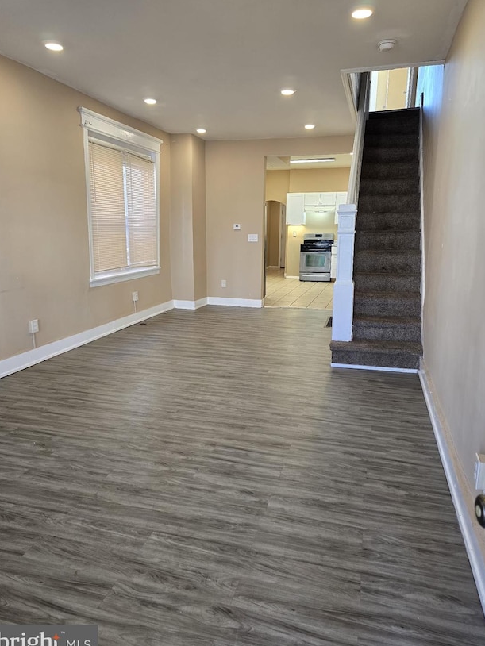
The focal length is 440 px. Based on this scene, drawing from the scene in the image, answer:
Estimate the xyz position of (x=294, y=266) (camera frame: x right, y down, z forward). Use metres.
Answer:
(1.33, -1.46, 11.37)

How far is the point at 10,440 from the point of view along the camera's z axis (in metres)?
2.76

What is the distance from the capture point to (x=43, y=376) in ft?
13.0

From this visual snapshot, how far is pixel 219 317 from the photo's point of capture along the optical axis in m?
6.61

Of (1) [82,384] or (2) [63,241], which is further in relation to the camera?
(2) [63,241]

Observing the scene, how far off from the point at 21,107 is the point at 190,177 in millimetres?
3158

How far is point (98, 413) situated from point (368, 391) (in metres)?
2.10

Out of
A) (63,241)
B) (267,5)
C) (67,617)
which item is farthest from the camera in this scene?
(63,241)

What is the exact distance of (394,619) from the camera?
1491 millimetres

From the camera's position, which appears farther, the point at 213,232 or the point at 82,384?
the point at 213,232

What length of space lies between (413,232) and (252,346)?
2218 mm

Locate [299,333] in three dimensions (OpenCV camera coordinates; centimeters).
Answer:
(72, 14, 559)

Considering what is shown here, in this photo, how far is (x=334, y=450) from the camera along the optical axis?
2.65 meters

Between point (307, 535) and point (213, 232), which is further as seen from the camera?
point (213, 232)

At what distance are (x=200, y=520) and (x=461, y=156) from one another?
251 cm

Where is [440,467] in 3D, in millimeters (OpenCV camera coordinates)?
(1094, 798, 2435)

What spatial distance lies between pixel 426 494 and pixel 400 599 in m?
0.72

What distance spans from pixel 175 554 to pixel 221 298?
6.06m

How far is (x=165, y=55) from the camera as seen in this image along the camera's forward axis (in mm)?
3695

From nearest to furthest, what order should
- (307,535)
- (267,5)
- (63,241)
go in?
(307,535), (267,5), (63,241)

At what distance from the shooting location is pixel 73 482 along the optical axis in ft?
7.50

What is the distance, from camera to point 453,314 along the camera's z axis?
258cm

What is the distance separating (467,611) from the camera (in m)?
1.51
